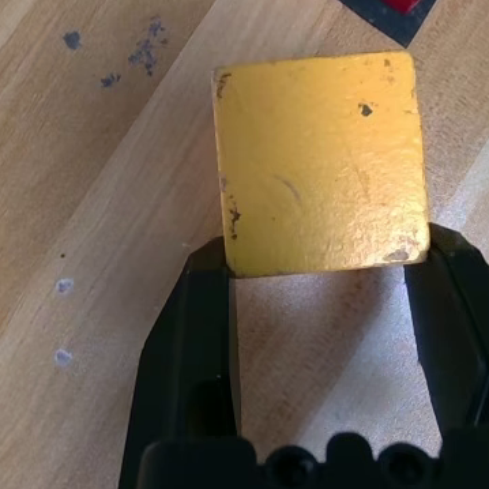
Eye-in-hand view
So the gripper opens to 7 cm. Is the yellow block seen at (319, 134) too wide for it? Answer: No
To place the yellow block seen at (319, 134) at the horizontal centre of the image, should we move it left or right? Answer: Left
